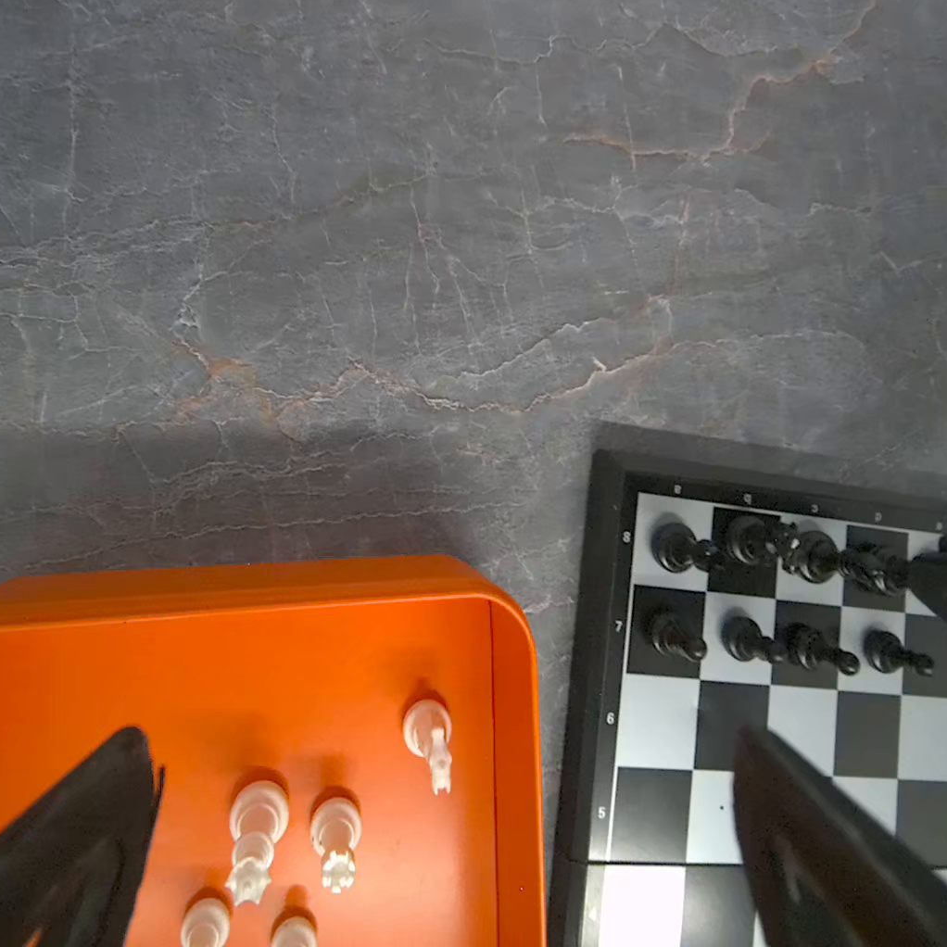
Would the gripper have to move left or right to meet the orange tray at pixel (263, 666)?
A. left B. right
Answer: A.
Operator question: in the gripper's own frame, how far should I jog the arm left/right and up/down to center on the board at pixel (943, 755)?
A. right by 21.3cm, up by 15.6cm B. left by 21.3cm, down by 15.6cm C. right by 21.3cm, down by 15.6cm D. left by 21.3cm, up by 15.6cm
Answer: C.
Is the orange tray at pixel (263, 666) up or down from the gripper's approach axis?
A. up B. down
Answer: B.
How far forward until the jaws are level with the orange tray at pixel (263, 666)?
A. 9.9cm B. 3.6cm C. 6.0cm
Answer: A.
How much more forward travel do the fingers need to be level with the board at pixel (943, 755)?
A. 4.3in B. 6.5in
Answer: A.
